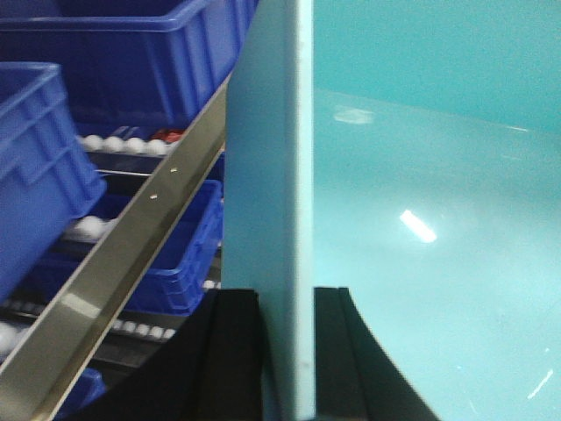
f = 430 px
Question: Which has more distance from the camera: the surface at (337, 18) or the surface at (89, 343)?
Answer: The surface at (89, 343) is the farther one.

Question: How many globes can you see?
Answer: None.

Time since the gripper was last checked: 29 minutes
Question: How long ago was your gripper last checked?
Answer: 29 minutes ago.

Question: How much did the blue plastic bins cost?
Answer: I can't tell the price of the bins from the photo.

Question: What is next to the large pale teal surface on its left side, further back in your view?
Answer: A rack holding blue plastic bins is to the left of the teal surface.

